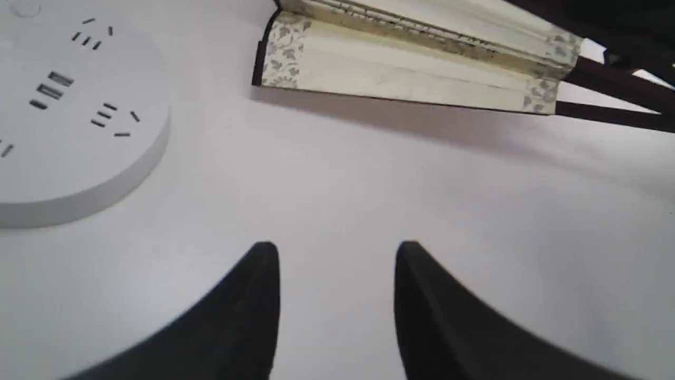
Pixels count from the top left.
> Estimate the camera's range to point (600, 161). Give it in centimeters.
Close to 42.6 cm.
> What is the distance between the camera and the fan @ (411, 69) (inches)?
Its depth is about 11.6 in.
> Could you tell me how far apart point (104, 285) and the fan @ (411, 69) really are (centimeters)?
They're about 21.3 cm apart.
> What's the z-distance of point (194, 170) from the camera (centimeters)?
30.2 cm from the camera.
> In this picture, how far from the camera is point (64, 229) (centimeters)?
26.1 cm from the camera.
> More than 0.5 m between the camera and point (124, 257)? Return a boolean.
False
